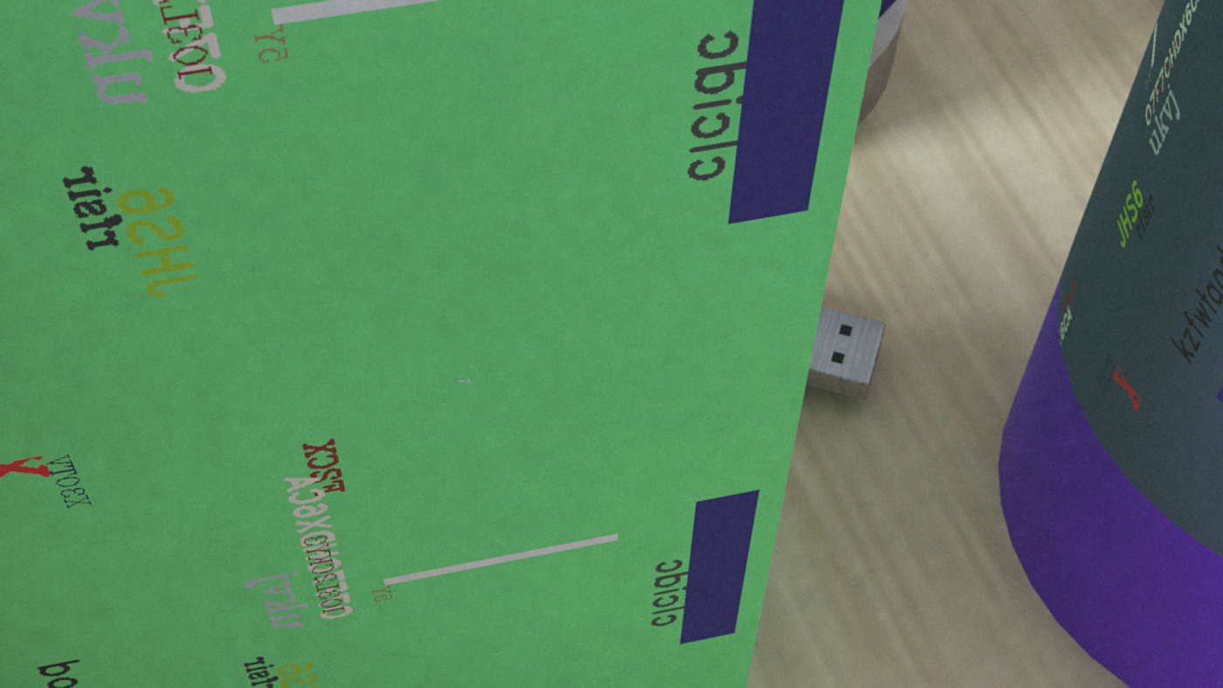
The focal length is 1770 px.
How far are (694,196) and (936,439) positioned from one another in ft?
0.444

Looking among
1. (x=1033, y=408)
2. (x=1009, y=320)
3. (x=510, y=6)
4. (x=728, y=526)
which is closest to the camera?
(x=510, y=6)

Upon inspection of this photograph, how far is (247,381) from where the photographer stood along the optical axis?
0.149m

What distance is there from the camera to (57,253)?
0.130m

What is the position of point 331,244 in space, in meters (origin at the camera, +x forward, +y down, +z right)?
(0.137, -0.008, -0.022)

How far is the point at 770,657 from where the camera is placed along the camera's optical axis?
0.811 feet

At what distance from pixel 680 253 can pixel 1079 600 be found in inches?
4.69

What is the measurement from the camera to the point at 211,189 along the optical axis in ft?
0.421

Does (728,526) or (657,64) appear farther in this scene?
(728,526)

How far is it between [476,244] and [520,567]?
57 mm

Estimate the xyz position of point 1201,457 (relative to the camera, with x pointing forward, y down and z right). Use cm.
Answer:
(20.3, 1.3, 6.8)

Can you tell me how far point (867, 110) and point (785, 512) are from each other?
0.260ft

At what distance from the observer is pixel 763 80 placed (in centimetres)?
13.2

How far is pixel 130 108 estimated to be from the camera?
0.120m

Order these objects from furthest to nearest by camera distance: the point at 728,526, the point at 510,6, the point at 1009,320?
the point at 1009,320 → the point at 728,526 → the point at 510,6

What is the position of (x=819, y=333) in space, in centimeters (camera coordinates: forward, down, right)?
(27.0, -0.2, 3.2)

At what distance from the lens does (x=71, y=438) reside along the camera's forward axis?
150 mm

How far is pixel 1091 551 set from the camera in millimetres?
234

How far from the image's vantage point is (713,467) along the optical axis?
0.180 meters

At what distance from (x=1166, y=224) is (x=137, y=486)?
111 millimetres

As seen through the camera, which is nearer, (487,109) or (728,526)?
(487,109)

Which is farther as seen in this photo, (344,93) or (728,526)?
(728,526)
